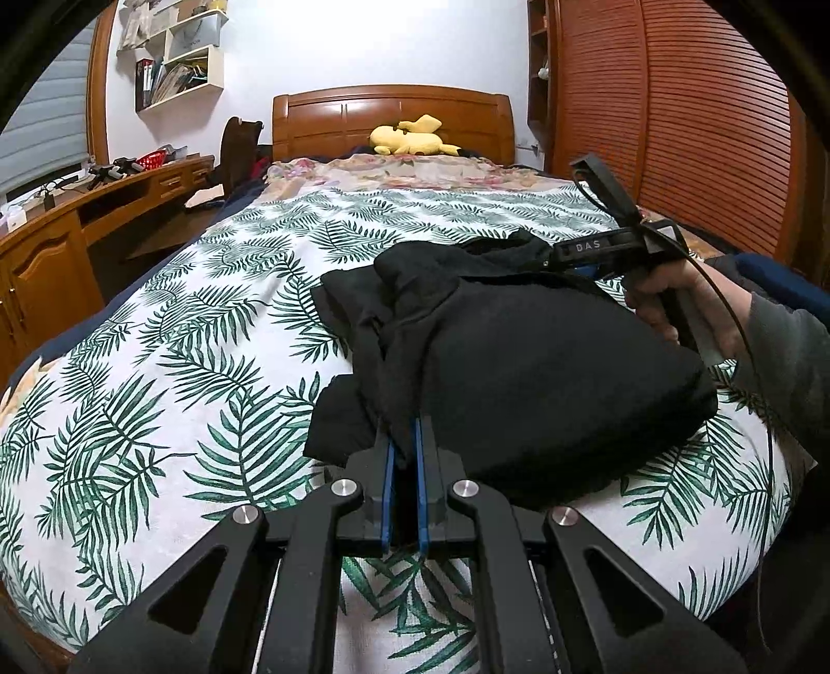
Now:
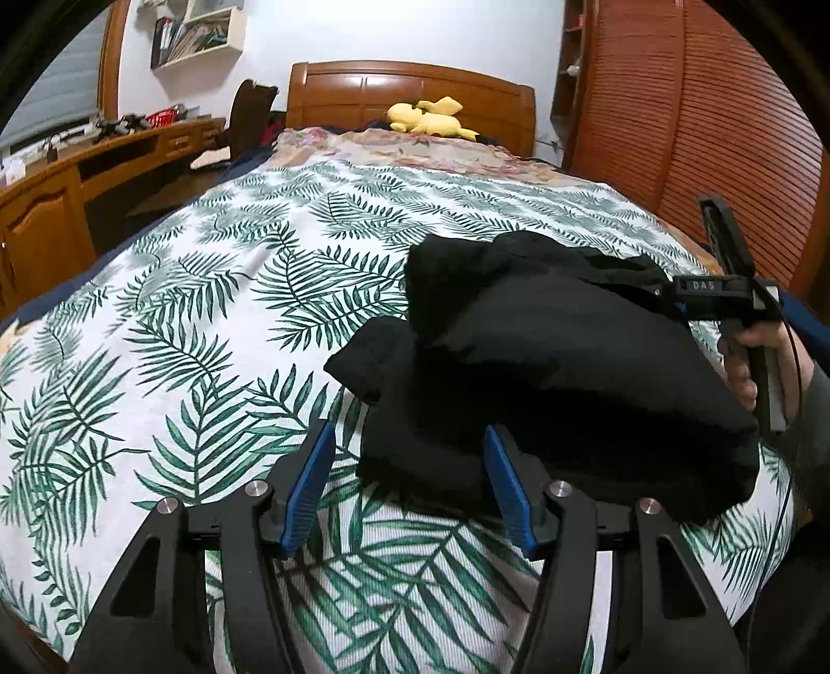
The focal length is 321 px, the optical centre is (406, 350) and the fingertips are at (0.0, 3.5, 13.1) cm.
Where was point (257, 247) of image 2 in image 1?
[268, 277]
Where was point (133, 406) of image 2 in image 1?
[175, 419]
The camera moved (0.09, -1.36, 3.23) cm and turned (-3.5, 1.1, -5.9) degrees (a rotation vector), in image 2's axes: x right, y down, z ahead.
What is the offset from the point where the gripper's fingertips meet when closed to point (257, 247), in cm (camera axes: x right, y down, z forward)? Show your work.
Match in image 1: (268, 277)
Lens distortion: too large to triangulate
Depth by eye ≈ 29.7 cm
Right of the camera ≈ -15.5 cm
Down from the camera ≈ -10.7 cm
Offset = (right, down, depth) - fingertips = (-15.5, -10.7, 29.7) - (0.0, 3.5, 13.1) = (-15.5, -14.2, 16.6) cm
Is that point where the fingertips would close? no
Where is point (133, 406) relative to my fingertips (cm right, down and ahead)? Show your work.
Match in image 1: (175, 419)
Lens distortion: too large to triangulate
Depth by eye ≈ 13.5 cm
Right of the camera ≈ -16.0 cm
Down from the camera ≈ 3.3 cm
Offset = (right, down, depth) - fingertips = (-16.0, 3.3, 13.5) - (0.0, 3.5, 13.1) = (-16.0, -0.2, 0.4) cm
Is that point where the fingertips would close? no
